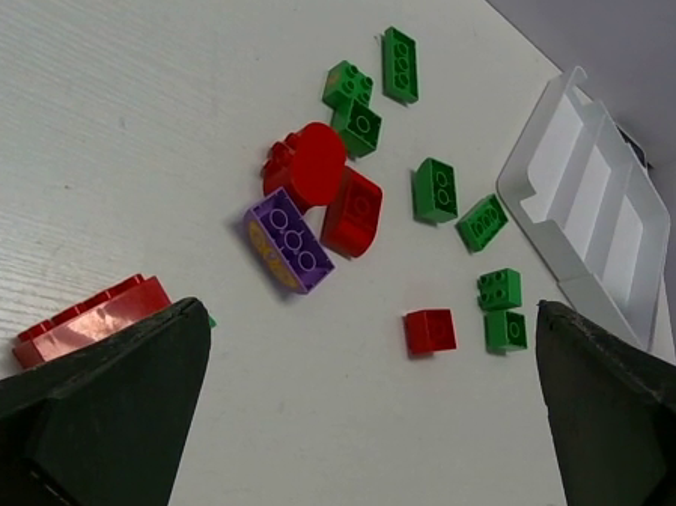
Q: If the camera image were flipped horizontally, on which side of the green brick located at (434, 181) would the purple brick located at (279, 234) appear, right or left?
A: Right
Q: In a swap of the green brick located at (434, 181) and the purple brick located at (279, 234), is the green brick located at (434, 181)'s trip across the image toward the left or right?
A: Left
